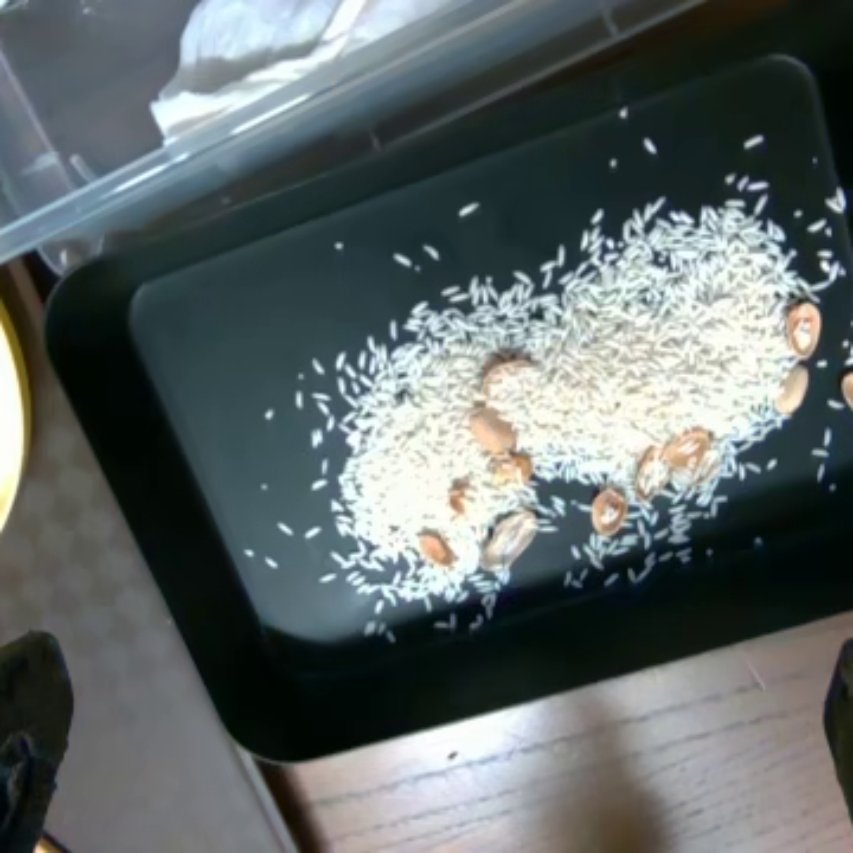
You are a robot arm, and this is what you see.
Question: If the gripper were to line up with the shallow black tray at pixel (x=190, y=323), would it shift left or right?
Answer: Compared with the jaws, the shallow black tray at pixel (x=190, y=323) is off to the left.

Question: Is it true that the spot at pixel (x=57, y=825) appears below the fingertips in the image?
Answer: Yes.

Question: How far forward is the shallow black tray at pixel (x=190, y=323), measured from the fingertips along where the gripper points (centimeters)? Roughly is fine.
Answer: Projected onto the approach axis, the distance from the fingertips to the shallow black tray at pixel (x=190, y=323) comes to 19 centimeters.

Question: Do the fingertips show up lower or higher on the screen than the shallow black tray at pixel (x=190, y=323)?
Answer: In the 2D image, the fingertips appear lower than the shallow black tray at pixel (x=190, y=323).

